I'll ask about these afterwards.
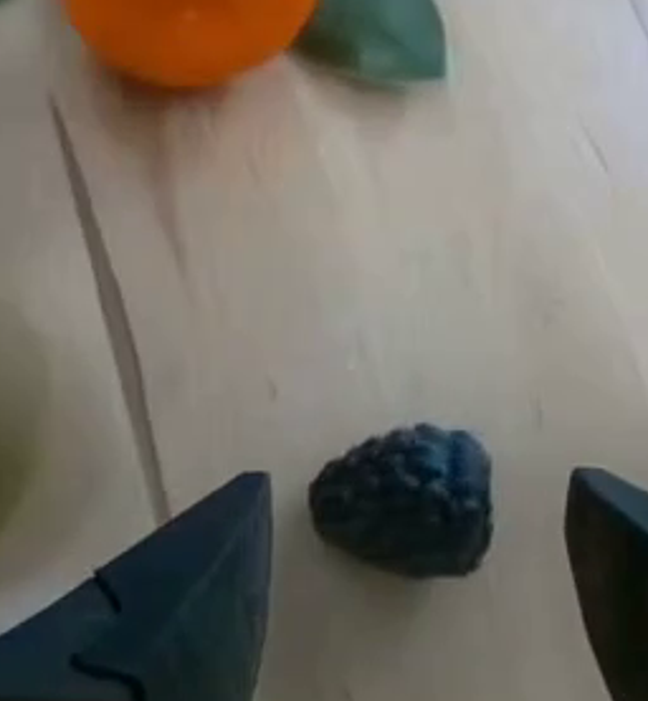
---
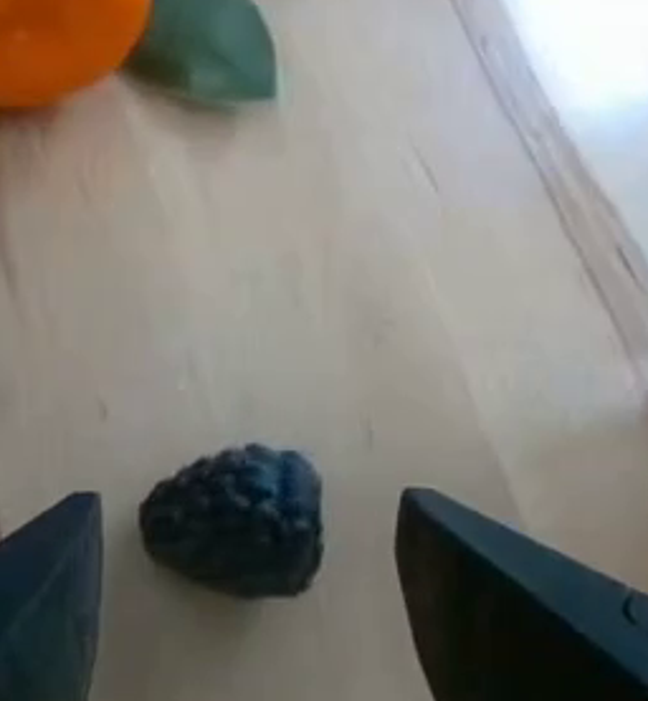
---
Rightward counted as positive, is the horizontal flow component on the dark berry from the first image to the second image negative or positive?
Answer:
negative
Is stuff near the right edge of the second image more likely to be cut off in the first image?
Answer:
yes
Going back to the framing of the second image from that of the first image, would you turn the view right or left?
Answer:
right
